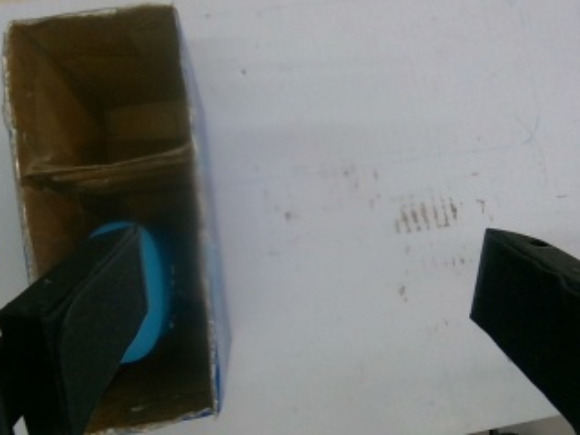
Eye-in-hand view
- How far is the box at [111, 109] from me, looking through this camera? (Unit: inches) Number only.
= 14.9
- From the camera, how far is the surface at [426, 209]? (Unit: inches) Number only.
= 16.9
- The surface at [359, 69] — depth? (Unit: inches) Number only.
= 16.7
- Okay, the surface at [202, 31] versus the surface at [127, 49]: which one's closer to the camera?
= surface at [127, 49]
- Depth of the surface at [441, 316] from the viewer? (Unit: inches) Number only.
= 16.8
- what is distance of the surface at [323, 96] to the camera
(Unit: inches) Number only.
= 16.4
- For this image, determine the depth of the surface at [446, 301]. (Unit: inches) Number only.
= 16.8
